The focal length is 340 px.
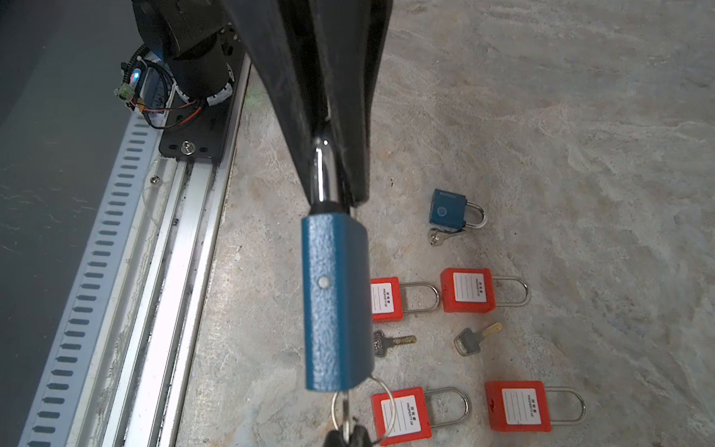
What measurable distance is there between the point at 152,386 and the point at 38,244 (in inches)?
7.59

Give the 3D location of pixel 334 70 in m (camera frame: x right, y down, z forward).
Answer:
(-0.006, -0.034, 0.087)

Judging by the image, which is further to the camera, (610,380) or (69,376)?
(610,380)

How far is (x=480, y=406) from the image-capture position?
314 mm

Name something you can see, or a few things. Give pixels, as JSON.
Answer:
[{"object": "key", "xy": [344, 409]}]

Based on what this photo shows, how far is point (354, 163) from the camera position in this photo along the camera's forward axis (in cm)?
9.6

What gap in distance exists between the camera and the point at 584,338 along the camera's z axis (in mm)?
350

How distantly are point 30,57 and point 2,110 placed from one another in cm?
8.1

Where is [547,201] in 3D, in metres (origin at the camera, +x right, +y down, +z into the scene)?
(0.218, -0.020, 0.414)

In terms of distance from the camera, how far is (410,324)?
0.34 meters

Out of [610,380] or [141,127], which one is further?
[141,127]

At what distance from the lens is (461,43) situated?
1.679 ft

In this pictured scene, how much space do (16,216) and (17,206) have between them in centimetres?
1.1

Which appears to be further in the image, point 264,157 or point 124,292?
point 264,157

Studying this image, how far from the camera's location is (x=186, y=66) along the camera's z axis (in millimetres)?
374

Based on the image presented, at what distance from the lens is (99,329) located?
1.017ft

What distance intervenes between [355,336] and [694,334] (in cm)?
45.0

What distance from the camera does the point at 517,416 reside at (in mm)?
295
